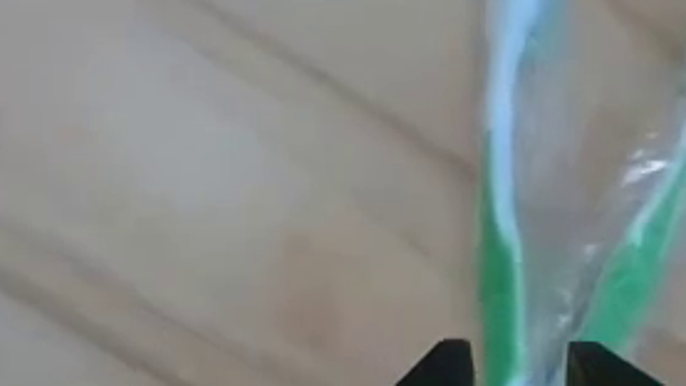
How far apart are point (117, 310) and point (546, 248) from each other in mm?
93

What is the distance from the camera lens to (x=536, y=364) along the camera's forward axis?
0.172 metres

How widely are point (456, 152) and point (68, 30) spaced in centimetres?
8.6

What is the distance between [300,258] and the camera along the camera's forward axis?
6.80 inches

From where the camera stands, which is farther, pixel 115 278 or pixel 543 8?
pixel 543 8

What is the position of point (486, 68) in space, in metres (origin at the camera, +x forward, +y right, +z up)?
(0.188, 0.034, 0.029)

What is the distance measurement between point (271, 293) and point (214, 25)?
0.059 meters

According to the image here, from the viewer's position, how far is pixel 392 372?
0.560 ft

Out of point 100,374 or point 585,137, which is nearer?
point 100,374

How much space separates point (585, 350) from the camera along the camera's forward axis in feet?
0.315

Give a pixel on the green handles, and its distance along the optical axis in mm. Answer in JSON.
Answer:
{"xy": [501, 369], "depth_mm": 170}

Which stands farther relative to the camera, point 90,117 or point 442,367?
point 90,117

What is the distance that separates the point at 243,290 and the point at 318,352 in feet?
0.066

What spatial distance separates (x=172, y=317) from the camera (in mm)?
167

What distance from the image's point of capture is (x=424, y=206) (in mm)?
179

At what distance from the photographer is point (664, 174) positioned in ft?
0.619

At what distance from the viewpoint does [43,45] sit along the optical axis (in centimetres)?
17.4

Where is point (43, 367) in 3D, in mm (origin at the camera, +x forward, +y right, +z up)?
(162, -57, -34)
